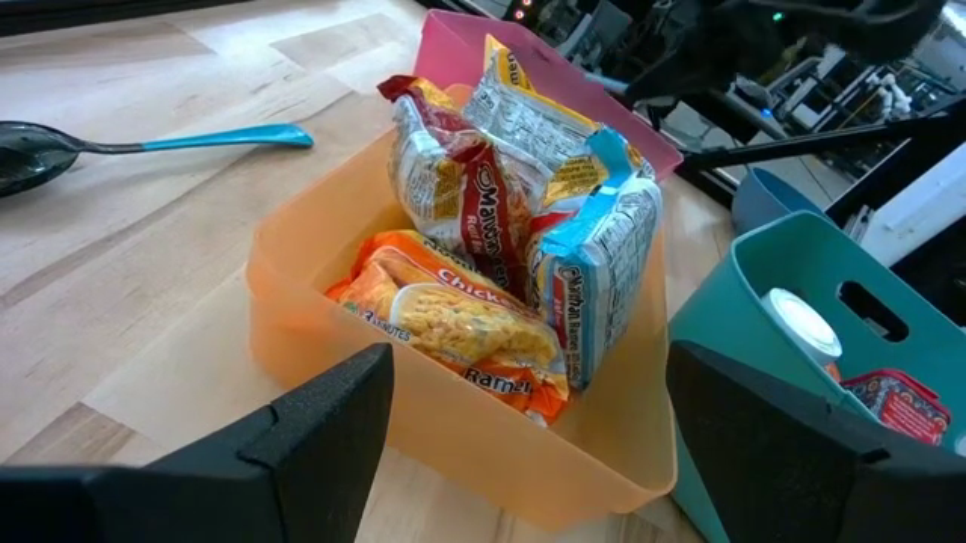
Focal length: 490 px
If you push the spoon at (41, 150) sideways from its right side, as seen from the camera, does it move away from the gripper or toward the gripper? away from the gripper
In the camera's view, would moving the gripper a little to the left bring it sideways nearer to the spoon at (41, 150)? yes
